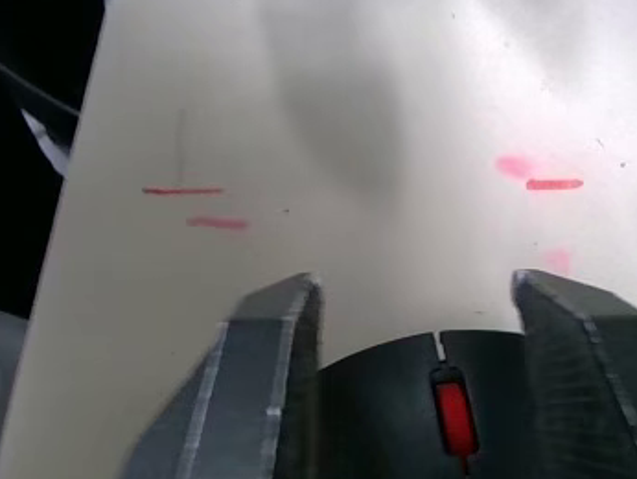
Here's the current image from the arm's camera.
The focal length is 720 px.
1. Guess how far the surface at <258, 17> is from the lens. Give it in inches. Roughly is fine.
9 in
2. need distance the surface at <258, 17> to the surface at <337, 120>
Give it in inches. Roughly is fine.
2 in
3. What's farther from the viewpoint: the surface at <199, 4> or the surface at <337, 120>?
the surface at <199, 4>
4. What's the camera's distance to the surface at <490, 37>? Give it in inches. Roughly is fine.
8 in
